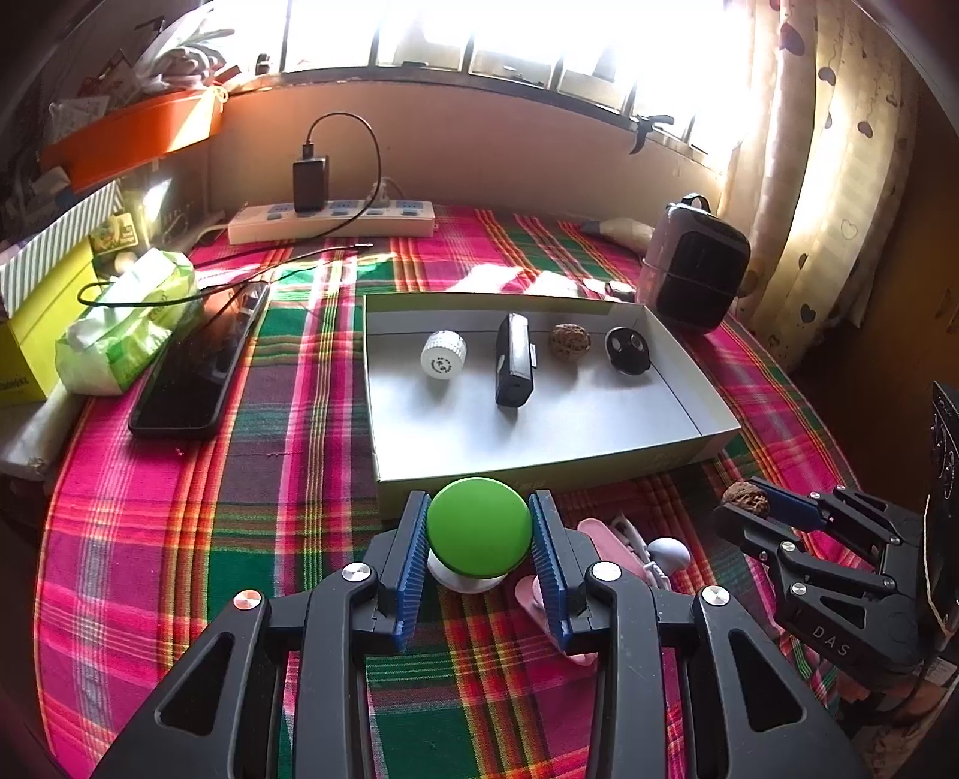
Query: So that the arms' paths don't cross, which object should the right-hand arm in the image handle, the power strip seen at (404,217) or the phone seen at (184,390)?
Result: the power strip
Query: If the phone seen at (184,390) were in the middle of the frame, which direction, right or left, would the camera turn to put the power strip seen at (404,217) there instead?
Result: right
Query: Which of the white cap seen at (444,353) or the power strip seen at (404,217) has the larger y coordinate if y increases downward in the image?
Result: the white cap
